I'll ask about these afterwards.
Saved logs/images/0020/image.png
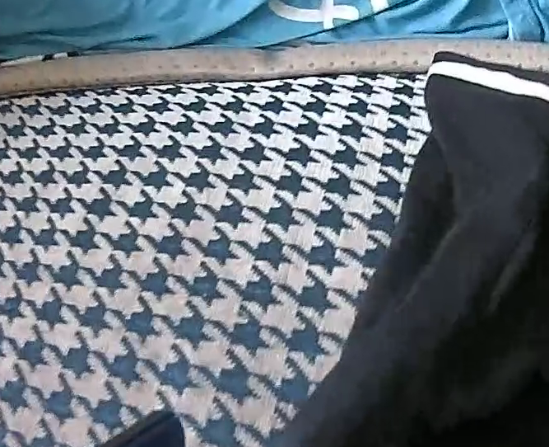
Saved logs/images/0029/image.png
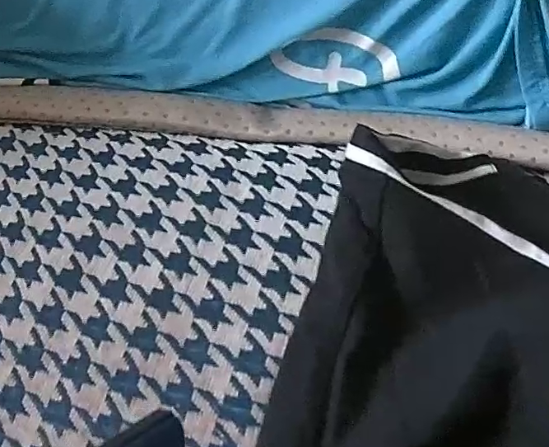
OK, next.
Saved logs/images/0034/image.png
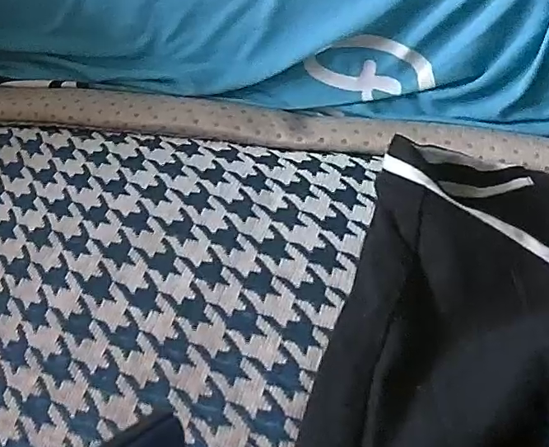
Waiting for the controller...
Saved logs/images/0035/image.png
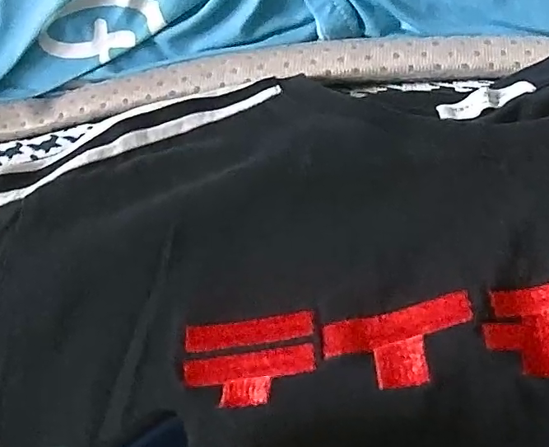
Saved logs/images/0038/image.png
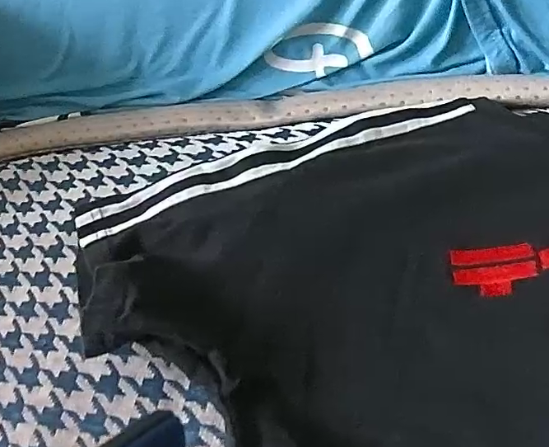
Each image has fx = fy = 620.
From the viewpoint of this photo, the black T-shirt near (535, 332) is 246 millimeters away.
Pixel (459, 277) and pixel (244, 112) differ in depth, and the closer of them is pixel (459, 277).
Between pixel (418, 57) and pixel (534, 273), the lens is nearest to pixel (534, 273).
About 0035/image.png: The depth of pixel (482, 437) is 150 millimeters.
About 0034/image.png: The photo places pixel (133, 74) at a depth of 388 millimeters.
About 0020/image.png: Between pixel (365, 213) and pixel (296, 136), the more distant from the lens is pixel (296, 136).
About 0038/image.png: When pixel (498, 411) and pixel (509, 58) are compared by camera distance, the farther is pixel (509, 58).
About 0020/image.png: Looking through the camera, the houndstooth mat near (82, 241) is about 304 millimeters away.
